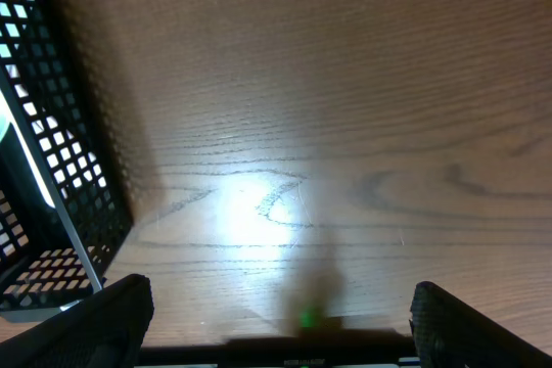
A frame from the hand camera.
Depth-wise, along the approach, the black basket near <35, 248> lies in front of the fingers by 20 cm.
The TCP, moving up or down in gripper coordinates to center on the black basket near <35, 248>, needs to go 13 cm down.
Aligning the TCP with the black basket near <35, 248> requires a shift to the left.
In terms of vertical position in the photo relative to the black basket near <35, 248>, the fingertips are further down.
